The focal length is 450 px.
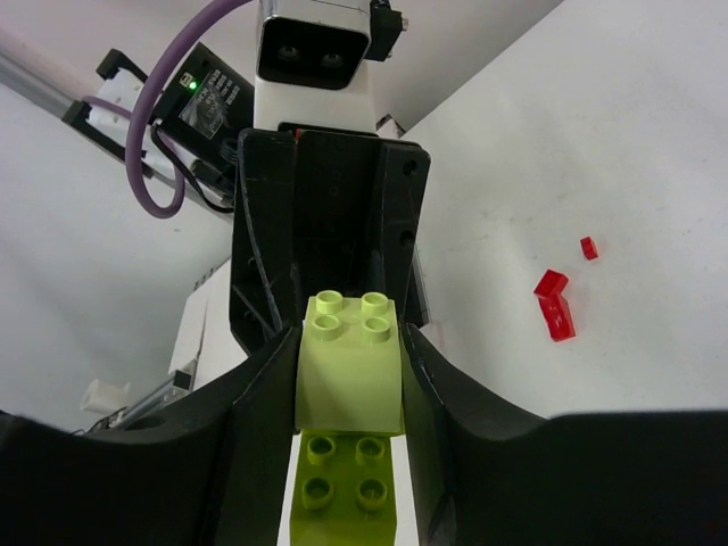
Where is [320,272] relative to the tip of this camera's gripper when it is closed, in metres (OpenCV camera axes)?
(-0.018, -0.021, 0.082)

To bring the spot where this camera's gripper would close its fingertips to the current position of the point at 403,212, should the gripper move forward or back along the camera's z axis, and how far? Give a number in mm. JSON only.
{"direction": "forward", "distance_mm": 60}

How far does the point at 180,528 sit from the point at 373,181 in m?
0.18

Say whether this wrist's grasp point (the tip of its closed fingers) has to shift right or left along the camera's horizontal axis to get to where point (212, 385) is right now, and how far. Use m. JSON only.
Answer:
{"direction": "left", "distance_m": 0.027}

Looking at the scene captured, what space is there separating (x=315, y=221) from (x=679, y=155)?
29.9 centimetres

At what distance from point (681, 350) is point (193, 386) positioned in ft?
2.34

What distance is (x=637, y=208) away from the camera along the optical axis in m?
0.35

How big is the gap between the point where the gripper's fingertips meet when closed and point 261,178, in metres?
0.08

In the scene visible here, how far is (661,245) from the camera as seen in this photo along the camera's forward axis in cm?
32.0

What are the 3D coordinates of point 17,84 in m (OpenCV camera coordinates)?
(-0.505, -0.277, 0.644)

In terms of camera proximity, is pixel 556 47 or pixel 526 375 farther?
pixel 556 47

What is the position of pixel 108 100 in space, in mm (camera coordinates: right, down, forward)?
(-256, -175, 442)

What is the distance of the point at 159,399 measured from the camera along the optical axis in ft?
2.56

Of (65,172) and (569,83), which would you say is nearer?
(569,83)

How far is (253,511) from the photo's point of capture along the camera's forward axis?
0.08 meters

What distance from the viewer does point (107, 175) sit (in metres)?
0.80

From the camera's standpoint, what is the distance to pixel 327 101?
207 mm

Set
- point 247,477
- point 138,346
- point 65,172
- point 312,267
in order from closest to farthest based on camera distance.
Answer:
1. point 247,477
2. point 312,267
3. point 65,172
4. point 138,346

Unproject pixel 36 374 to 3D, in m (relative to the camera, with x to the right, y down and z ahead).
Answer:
(-0.856, 0.256, 1.155)

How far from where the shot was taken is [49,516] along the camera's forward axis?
0.119ft

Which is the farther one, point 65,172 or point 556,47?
point 65,172

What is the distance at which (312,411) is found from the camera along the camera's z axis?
13.0cm

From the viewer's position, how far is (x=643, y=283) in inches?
12.45

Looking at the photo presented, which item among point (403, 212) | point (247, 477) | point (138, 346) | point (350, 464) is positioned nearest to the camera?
point (247, 477)

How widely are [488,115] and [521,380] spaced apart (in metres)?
0.34

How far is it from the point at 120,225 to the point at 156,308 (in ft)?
0.81
